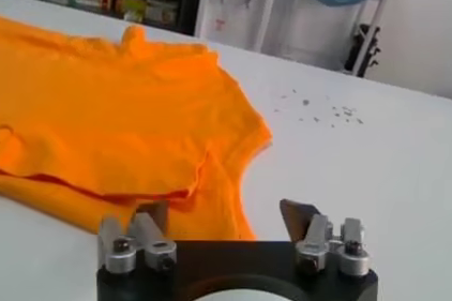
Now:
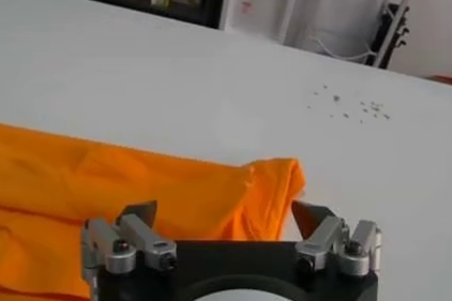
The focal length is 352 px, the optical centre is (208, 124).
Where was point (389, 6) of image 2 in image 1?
[361, 27]
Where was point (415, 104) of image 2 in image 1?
[389, 110]
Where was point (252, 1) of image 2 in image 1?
[226, 19]
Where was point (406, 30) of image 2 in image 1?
[378, 50]
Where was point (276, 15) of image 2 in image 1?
[250, 33]
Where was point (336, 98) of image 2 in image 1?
[306, 102]
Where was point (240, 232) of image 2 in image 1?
hidden
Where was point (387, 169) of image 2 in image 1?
[361, 176]
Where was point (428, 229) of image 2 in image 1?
[411, 243]
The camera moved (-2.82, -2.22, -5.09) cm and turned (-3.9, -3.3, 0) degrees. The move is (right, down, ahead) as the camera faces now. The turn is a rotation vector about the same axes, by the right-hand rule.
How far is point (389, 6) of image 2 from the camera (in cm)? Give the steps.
Same point in image 1: (361, 27)
Lens distortion: small
Without the rotation = (361, 27) rotated by (3.9, 3.3, 0) degrees = (389, -2)
Disparity in y = -2 - 6 = -8 px, too small to triangulate
Depth ≈ 165.4 cm
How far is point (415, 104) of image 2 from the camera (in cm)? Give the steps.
Same point in image 1: (389, 110)
Lens distortion: small
Without the rotation = (389, 110) rotated by (3.9, 3.3, 0) degrees = (416, 85)
Disparity in y = 85 - 104 = -19 px
Pixels from centre = 85 - 124 = -39 px
Depth = (focal length · move down - pixels from centre · move ahead) / disparity = (352 · (-2.22) - (-39) · (-5.09)) / (-19) = (-781.44 - 198.51) / (-19) = -979.95 / (-19) = 51.6 cm
